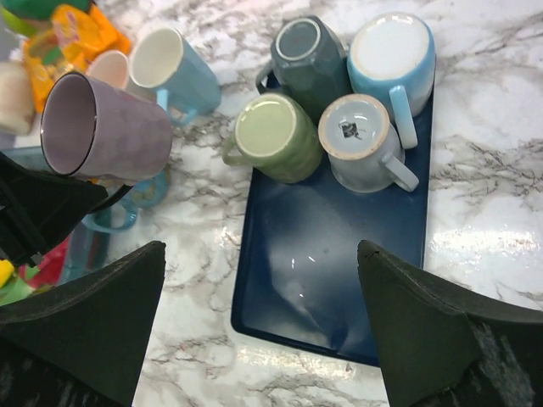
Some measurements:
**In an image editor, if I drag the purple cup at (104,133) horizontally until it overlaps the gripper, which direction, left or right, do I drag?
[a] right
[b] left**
a

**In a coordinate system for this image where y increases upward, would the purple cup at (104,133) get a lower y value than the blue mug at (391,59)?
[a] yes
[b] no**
a

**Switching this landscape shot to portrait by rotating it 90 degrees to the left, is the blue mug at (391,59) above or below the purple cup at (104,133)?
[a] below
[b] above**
b

